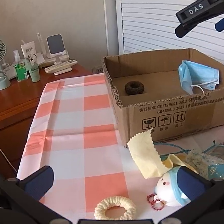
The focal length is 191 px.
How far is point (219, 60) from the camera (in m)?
0.574
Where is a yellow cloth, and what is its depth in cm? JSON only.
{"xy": [144, 155], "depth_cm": 21.4}
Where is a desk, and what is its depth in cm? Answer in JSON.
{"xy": [72, 114], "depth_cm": 37.9}
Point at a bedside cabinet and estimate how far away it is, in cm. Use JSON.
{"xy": [15, 101], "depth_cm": 57.0}
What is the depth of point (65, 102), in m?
0.420
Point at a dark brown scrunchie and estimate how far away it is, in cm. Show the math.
Location: (134, 87)
Endpoints: (124, 88), (144, 86)
Size in the image = sqrt((144 - 124)^2 + (88 - 86)^2) = 20 px
True size: about 4.2 cm
Distance = focal length * true size / size in the image = 191 * 4.2 / 20 = 40.1 cm
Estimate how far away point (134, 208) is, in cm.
20.2
